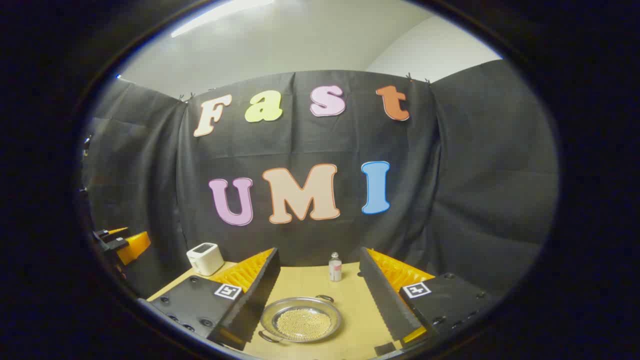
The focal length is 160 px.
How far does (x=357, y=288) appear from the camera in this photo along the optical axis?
22.58 inches

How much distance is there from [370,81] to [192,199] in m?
1.352

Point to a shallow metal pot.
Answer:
(301, 320)

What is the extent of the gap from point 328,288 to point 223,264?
2.157 feet

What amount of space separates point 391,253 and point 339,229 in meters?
0.403

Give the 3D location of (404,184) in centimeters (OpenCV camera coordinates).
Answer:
(47.0, 0.5, 81.3)

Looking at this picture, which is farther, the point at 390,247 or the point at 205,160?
the point at 390,247

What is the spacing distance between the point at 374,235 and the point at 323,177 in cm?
47.0

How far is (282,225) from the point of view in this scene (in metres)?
0.776

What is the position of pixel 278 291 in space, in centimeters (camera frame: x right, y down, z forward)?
(-19.6, 56.9, 57.1)

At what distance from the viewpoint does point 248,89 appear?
0.739 metres

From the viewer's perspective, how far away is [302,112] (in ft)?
2.496

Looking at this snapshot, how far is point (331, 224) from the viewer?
799mm

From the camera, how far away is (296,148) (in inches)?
30.05

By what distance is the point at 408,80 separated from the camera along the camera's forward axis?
0.795 m

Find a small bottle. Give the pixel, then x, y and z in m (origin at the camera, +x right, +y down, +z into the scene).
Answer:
(335,267), at (0.067, 0.438, 0.644)

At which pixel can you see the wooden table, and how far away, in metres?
(305, 280), 0.675 metres

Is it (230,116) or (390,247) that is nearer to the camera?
(230,116)

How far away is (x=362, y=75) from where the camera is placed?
0.771 metres
